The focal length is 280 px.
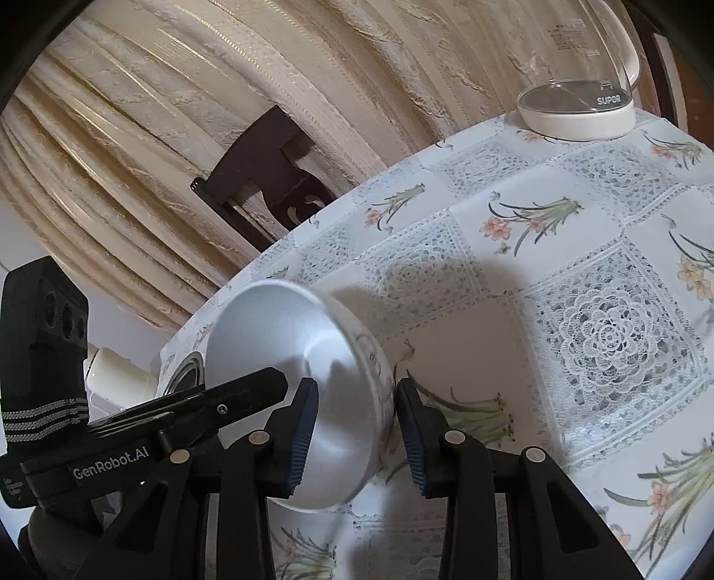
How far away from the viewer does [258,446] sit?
7.1cm

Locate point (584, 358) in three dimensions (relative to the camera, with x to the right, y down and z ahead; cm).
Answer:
(10.4, 2.1, 9.4)

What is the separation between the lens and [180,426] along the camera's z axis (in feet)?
0.253

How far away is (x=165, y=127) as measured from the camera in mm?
456

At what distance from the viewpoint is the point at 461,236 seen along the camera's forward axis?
7.42 inches

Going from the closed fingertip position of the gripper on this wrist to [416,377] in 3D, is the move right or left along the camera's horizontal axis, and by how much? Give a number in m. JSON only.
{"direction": "right", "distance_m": 0.031}

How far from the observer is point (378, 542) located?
102mm

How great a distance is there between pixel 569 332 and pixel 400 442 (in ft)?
0.339

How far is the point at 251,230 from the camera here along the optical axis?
704 millimetres

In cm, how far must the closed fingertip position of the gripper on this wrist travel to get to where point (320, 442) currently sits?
4.4

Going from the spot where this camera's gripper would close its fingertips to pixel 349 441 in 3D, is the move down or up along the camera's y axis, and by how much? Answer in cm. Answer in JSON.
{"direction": "down", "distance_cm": 2.8}

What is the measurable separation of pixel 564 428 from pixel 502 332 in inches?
2.42

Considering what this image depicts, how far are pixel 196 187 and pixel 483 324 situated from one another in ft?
2.467

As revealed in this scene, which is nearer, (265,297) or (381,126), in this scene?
(265,297)

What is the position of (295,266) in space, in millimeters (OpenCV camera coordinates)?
(-81, -60, 341)

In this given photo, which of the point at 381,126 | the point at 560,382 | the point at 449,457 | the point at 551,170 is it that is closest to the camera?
the point at 449,457

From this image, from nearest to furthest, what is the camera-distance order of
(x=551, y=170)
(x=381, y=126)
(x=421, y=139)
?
(x=551, y=170) < (x=381, y=126) < (x=421, y=139)

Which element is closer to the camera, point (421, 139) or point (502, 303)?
point (502, 303)

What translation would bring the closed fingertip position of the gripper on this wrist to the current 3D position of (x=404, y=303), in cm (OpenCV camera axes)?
(3.0, -4.4, 5.9)

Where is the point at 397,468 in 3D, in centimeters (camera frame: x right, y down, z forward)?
(2.0, 7.9, 12.3)

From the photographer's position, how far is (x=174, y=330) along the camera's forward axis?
1021 millimetres

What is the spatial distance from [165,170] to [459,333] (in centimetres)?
81.6

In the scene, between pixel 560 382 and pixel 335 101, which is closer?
pixel 560 382

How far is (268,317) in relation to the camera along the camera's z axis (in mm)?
147

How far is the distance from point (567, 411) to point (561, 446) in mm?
16

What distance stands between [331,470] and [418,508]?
0.047 m

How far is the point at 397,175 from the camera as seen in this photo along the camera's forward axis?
0.999 feet
